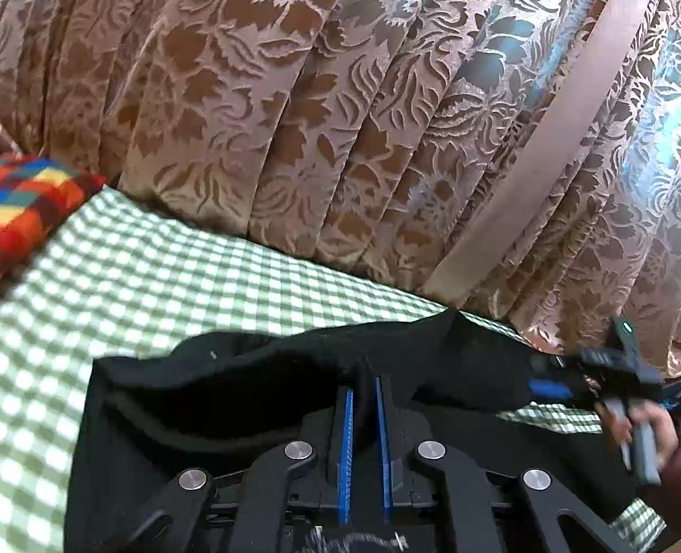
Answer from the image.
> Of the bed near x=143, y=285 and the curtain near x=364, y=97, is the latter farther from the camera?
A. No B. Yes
B.
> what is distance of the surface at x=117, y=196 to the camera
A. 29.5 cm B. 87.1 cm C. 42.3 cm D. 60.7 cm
C.
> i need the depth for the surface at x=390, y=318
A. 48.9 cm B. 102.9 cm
A.
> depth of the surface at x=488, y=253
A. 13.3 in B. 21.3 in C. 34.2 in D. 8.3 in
B.
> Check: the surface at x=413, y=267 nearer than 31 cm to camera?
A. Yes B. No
B.
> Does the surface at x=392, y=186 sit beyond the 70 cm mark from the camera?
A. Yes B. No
B.
